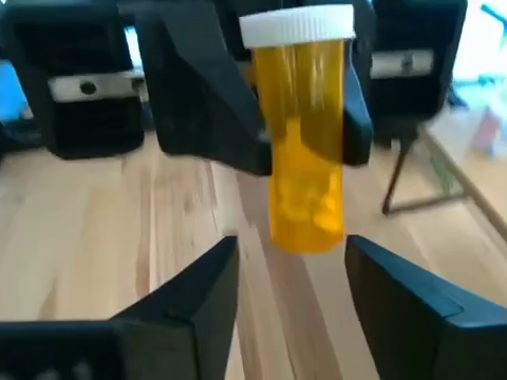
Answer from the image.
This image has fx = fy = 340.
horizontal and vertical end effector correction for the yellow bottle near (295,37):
left: 0.4 centimeters, then up: 6.1 centimeters
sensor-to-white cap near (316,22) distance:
7.5 centimeters
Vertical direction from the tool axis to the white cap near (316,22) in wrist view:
up
